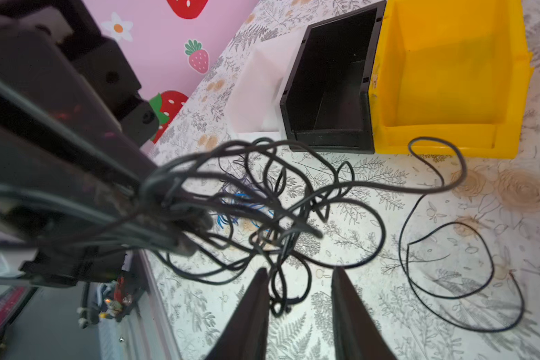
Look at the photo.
Operator: Should a rope on the yellow bin seen at (450, 79) be pulled rightwards to centre it in the frame?
Robot: no
Operator: Moving the yellow bin seen at (450, 79) which way, right or left, would make it less off-centre in the picture?
Robot: left
